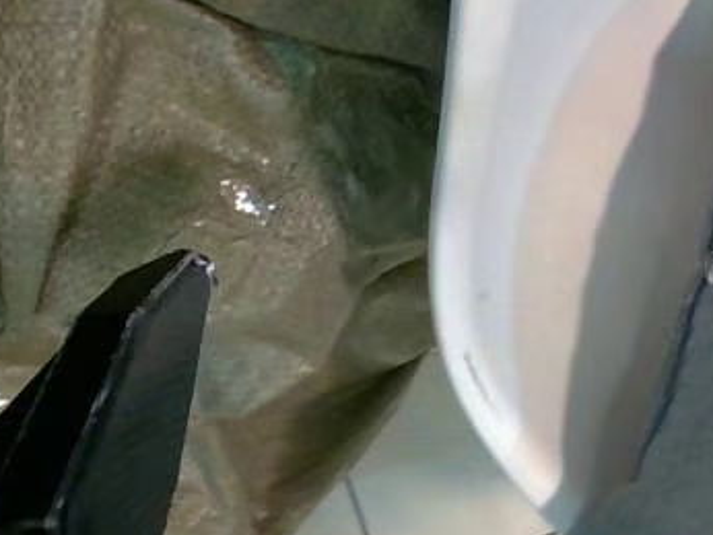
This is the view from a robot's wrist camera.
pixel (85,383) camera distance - 0.08 m
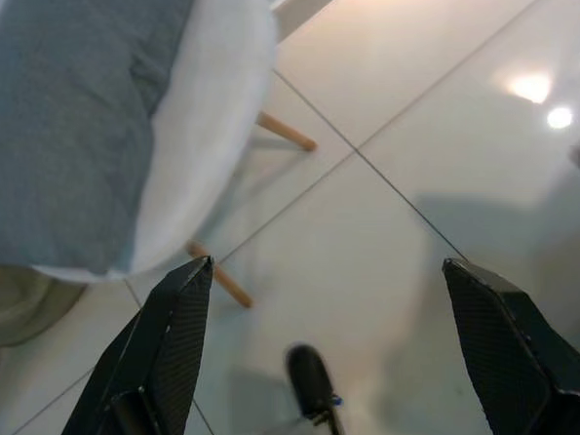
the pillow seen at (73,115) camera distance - 0.41 m
